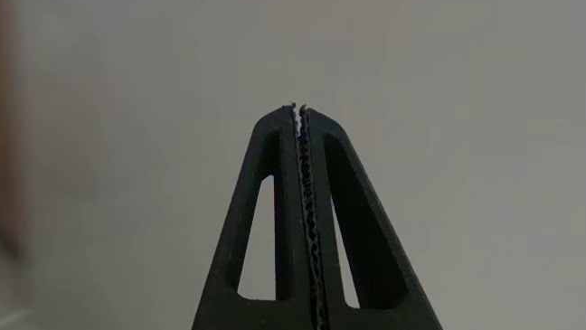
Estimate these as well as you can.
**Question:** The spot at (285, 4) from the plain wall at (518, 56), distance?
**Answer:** 16.2 centimetres.

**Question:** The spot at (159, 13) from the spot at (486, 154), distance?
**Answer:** 28.6 centimetres.

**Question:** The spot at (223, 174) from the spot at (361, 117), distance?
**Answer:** 16.9 centimetres.

